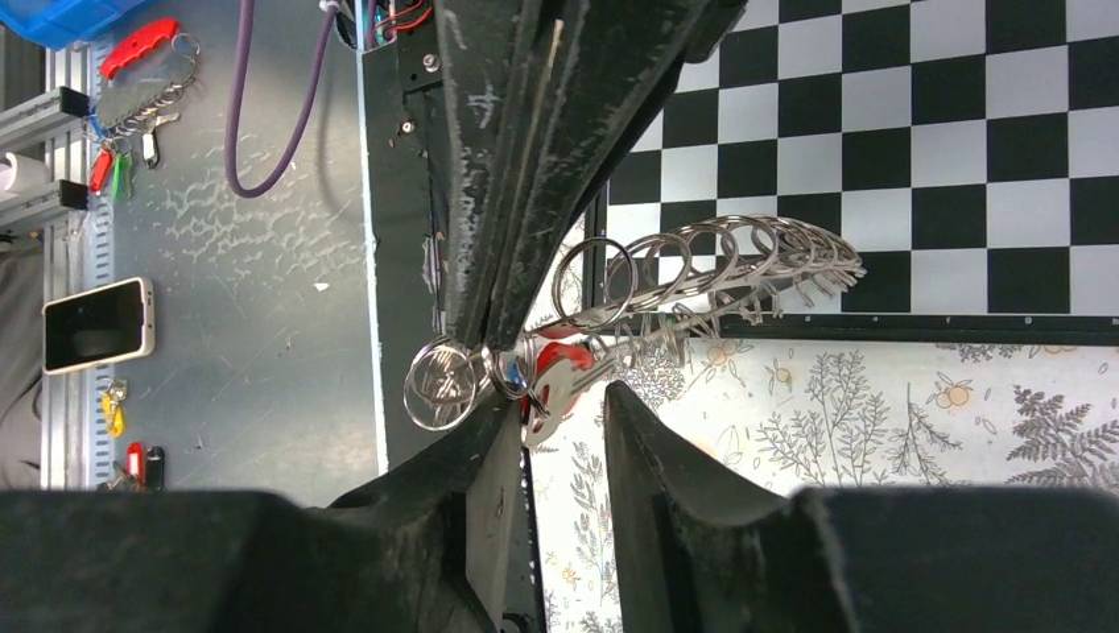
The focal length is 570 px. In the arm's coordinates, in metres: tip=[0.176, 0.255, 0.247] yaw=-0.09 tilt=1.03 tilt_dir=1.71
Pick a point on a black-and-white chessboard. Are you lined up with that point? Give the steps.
Black-and-white chessboard: pixel (903, 121)
Where the gripper would land, going straight down: (561, 393)
Offset right in the picture ~ 0.122 m
Offset up in the picture ~ 0.149 m
Picture right, in the arm's axes = (cos(yaw), sin(yaw)) = (cos(-0.09), sin(-0.09)) = (0.996, -0.090)
Picture up, in the arm's axes = (-sin(yaw), cos(yaw)) = (0.090, 0.996)
Move = offset right * picture right + offset up * picture up = 0.122 * (0.996, -0.090) + 0.149 * (0.090, 0.996) = (0.135, 0.137) m
Target = tip + move = (0.176, 0.255) + (0.135, 0.137) = (0.311, 0.392) m
Distance to move = sqrt(0.135**2 + 0.137**2) = 0.192 m
Lined up (within 0.02 m)? 0.192 >= 0.02, so no
